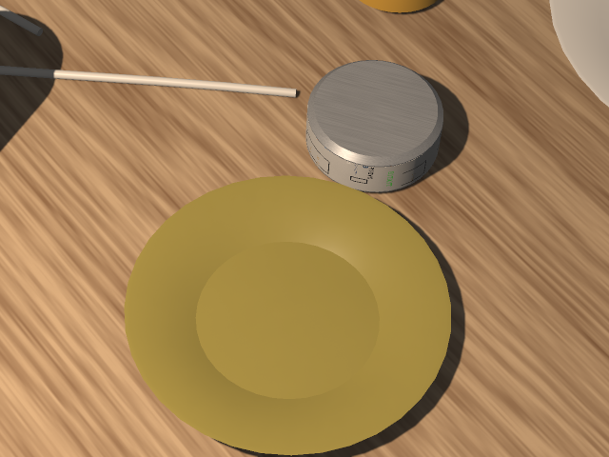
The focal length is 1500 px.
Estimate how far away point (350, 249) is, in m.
0.903
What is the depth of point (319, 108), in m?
0.929
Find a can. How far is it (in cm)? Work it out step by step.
Position in the image: (374, 126)
Edges: (306, 122), (442, 130)
Size in pixels = √((442 - 306)² + (130 - 122)²) = 136 px
Real size ≈ 8.4 cm
Depth = focal length · real size / size in pixels = 1500 · 8.4 / 136 = 92.6 cm
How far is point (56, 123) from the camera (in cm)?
95.9
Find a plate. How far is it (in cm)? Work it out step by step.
Position in the image: (287, 315)
Edges: (125, 315), (450, 315)
Size in pixels = 450 - 125 = 325 px
Real size ≈ 18.7 cm
Depth = focal length · real size / size in pixels = 1500 · 18.7 / 325 = 86.3 cm
